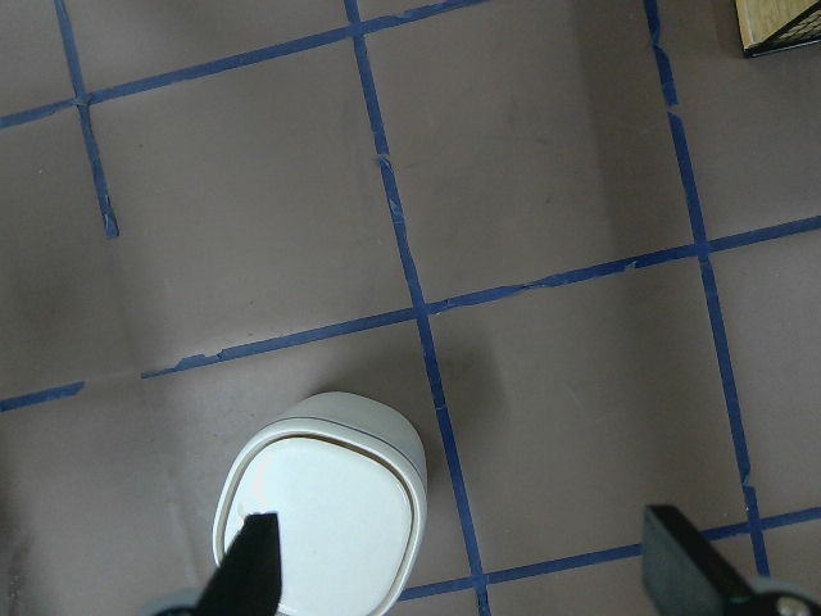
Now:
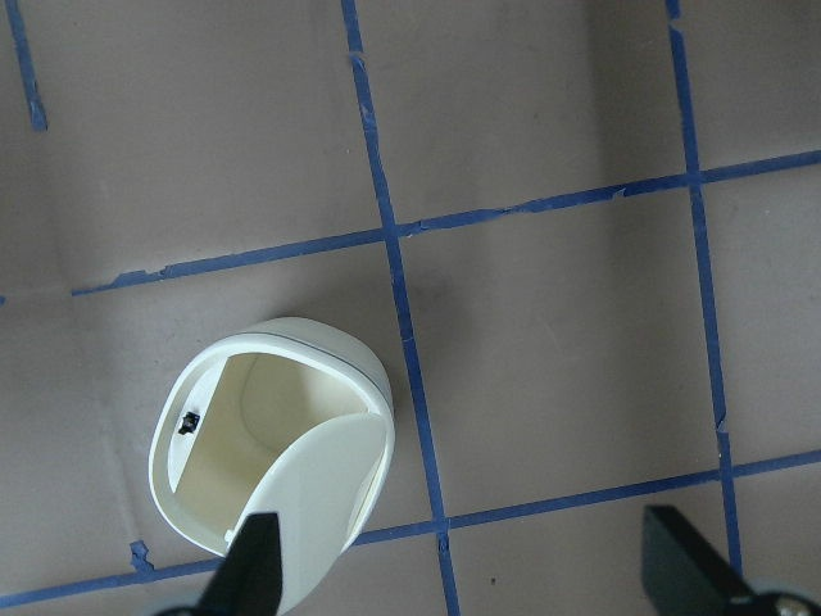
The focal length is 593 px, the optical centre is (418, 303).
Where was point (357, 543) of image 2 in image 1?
[402, 599]
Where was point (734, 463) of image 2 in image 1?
[762, 516]
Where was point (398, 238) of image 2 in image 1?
[427, 315]
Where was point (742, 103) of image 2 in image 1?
[743, 176]
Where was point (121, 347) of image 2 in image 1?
[185, 423]
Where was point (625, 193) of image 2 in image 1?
[636, 265]
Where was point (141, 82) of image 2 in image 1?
[197, 191]
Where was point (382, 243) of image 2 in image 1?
[414, 321]
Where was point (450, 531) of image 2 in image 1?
[489, 587]
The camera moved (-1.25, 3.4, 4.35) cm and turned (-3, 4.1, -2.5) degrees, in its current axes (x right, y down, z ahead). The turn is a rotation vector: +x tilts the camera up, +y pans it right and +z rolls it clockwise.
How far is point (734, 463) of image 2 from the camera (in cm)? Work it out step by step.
Same point in image 1: (762, 516)
Lens distortion: small
Without the rotation = (762, 516) rotated by (3, -4.1, 2.5) degrees = (694, 488)
Shift in x = 694 - 734 = -40 px
Pixels from centre = 694 - 418 = 276 px
Depth = (focal length * move right - pixels from centre * move ahead) / shift = (593 * (-1.25) - 276 * 4.35) / (-40) = (-741.25 - 1200.6) / (-40) = -1941.85 / (-40) = 48.5 cm
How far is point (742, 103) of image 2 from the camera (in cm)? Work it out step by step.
Same point in image 1: (743, 176)
Lens distortion: small
Without the rotation = (743, 176) rotated by (3, -4.1, 2.5) degrees = (699, 161)
Shift in y = 161 - 103 = 58 px
Pixels from centre = 161 - 303 = -142 px
Depth = (focal length * move down - pixels from centre * move ahead) / shift = (593 * 3.4 - (-142) * 4.35) / 58 = (2016.2 - (-617.7)) / 58 = 2633.9 / 58 = 45.4 cm
